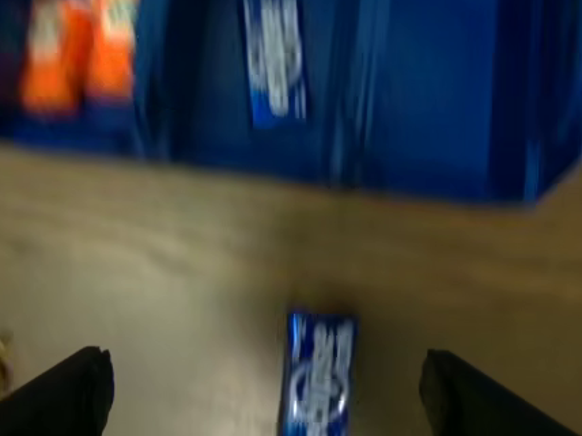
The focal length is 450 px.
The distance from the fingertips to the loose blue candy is 14.3 cm.
